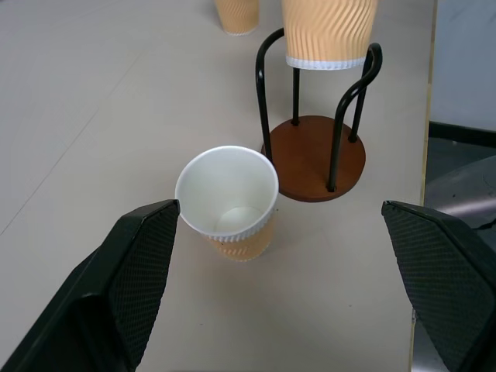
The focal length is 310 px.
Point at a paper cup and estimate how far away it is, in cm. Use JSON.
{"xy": [326, 31], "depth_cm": 18.3}
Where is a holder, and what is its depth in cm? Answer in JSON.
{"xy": [298, 141], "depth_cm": 30.8}
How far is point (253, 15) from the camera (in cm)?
42.2
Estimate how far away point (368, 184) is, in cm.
28.4
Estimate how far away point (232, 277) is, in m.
0.247
